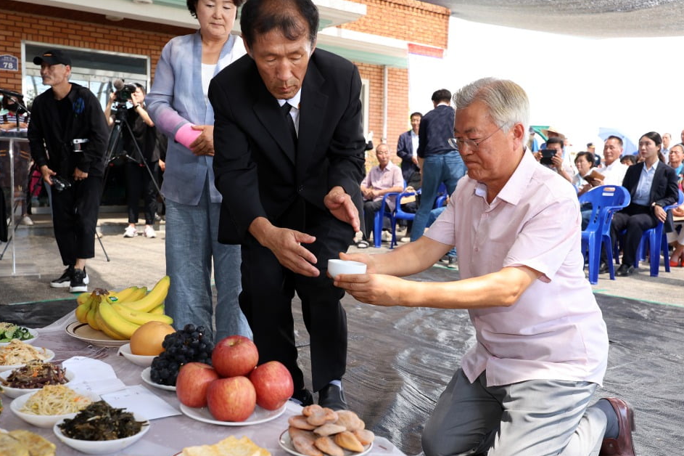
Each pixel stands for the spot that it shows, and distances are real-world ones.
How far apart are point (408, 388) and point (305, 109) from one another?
157cm

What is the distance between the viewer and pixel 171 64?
3.08 meters

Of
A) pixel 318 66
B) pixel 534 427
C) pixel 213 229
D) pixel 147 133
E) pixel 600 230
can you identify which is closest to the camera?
pixel 534 427

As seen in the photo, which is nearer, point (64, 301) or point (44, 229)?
point (64, 301)

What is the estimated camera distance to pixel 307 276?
7.82 ft

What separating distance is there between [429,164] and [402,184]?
2157mm

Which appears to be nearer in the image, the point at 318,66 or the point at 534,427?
the point at 534,427

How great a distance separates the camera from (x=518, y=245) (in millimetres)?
1935

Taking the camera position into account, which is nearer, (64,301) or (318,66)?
(318,66)

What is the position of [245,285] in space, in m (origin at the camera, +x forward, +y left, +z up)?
(2.59, 0.38, -0.23)

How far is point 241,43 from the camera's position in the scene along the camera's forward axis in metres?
3.20

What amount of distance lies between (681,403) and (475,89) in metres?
2.10

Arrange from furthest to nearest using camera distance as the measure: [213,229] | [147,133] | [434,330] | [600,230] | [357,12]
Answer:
[357,12] → [147,133] → [600,230] → [434,330] → [213,229]

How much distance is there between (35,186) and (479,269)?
7.81m

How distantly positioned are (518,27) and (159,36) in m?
6.86

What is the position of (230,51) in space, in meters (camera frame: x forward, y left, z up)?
(3.12, 0.53, 0.84)

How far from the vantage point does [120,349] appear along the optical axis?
7.19 ft

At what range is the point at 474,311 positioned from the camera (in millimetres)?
2315

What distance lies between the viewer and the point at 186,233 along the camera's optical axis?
309cm

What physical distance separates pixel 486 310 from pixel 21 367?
1451 millimetres

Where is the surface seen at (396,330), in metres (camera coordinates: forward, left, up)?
(4.53, -0.37, -0.71)

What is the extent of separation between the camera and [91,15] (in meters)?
10.7

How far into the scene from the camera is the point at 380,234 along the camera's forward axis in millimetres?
9986
